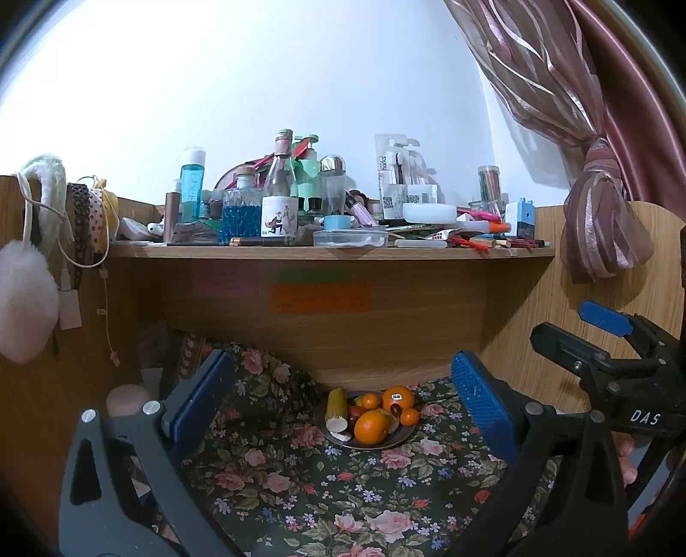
- The metal plate at <402, 430> and pixel <238, 143>: how much farther off is the second one in centimetres?
- 6.8 cm
- Give me the depth of the corn cob at <335, 409>. In centimetres, please.
- 40.6 cm
- What's the distance to pixel <307, 53> from the camera position in centimetres?
- 47.0 cm
- Estimate depth: pixel <397, 217>. In centimetres, please.
- 46.7 cm
